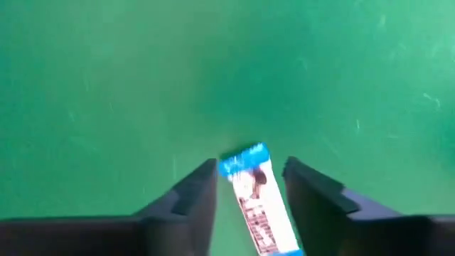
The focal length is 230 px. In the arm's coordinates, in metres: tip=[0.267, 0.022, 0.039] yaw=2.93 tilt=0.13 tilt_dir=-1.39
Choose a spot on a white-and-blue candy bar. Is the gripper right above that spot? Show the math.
White-and-blue candy bar: at (257, 206)
Spot straight below the gripper: (251, 139)
Offset right in the picture ≈ 0.005 m
Offset up in the picture ≈ -0.049 m
Picture right, in the arm's axes = (cos(yaw), sin(yaw)) = (cos(2.93), sin(2.93)) = (-0.978, 0.210)
Picture up, in the arm's axes = (-sin(yaw), cos(yaw)) = (-0.210, -0.978)
Move = offset right * picture right + offset up * picture up = 0.005 * (-0.978, 0.210) + (-0.049) * (-0.210, -0.978) = (0.005, 0.049) m
Goal = tip + move = (0.267, 0.022) + (0.005, 0.049) = (0.272, 0.071) m
Length of the move = sqrt(0.005^2 + 0.049^2) = 0.049 m
Lined up (within 0.02 m)? 0.049 >= 0.02, so no
